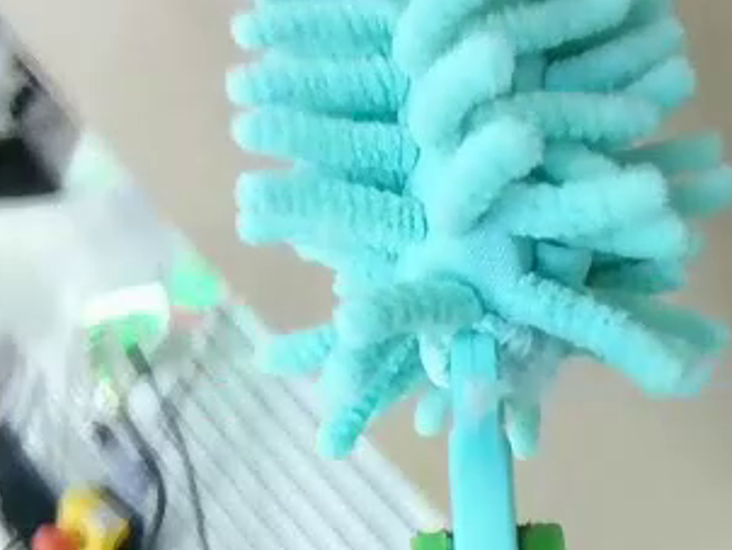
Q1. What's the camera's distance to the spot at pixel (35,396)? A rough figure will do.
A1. Approximately 95 centimeters.

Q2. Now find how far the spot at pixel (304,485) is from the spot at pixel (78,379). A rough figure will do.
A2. Approximately 24 centimeters.

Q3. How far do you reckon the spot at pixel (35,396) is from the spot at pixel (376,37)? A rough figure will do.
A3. Approximately 93 centimeters.

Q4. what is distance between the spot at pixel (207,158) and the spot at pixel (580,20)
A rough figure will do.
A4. Approximately 44 centimeters.

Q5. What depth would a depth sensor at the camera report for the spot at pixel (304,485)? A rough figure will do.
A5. Approximately 71 centimeters.

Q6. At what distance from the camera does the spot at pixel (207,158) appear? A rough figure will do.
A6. Approximately 53 centimeters.

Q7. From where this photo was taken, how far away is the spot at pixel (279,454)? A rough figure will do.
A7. Approximately 72 centimeters.

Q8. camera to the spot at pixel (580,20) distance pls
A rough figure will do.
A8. Approximately 11 centimeters.

